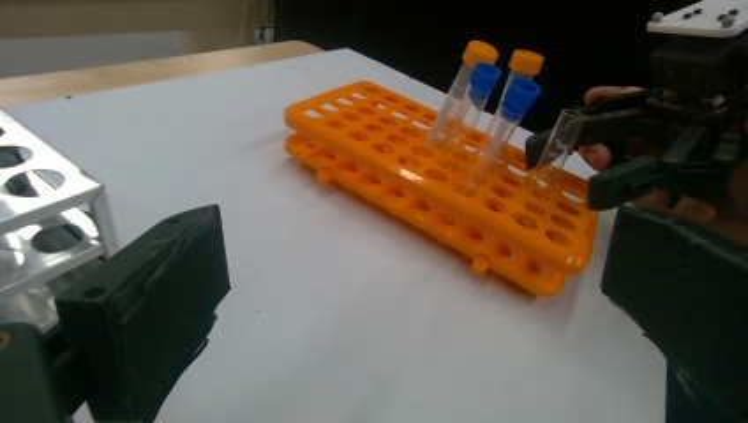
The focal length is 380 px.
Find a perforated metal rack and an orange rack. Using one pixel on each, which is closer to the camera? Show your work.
Perforated metal rack: at (34, 192), depth ~ 14.7 cm
Orange rack: at (523, 233), depth ~ 24.1 cm
Compare the depths: 14.7 < 24.1
Closer to the camera: perforated metal rack
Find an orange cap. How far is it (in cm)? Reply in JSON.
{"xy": [482, 53], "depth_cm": 24.7}
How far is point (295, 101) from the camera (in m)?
0.428
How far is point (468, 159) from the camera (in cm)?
30.4
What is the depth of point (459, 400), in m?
0.199
